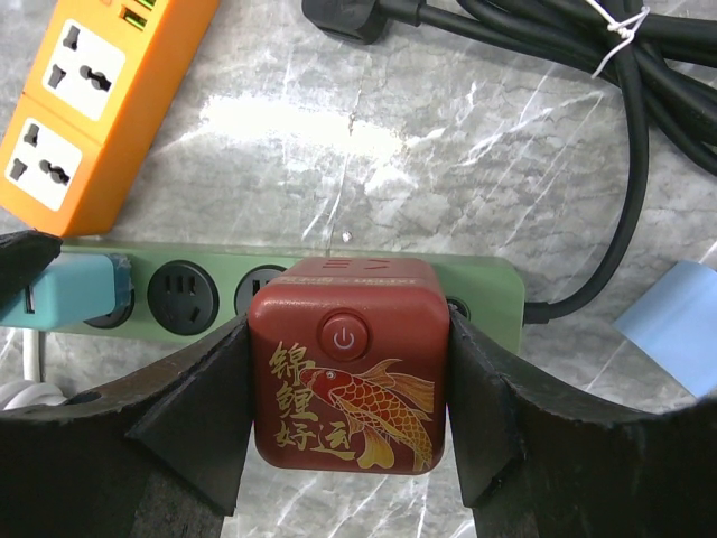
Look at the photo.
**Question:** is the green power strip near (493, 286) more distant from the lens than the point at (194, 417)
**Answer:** yes

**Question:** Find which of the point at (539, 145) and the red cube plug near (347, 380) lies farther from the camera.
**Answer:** the point at (539, 145)

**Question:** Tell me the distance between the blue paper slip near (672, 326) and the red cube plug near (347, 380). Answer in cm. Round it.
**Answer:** 14cm

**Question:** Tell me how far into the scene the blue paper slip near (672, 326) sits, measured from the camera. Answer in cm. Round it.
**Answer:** 18cm

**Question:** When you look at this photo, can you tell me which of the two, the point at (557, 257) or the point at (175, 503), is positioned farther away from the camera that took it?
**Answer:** the point at (557, 257)

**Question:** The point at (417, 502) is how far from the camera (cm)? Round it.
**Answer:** 24cm

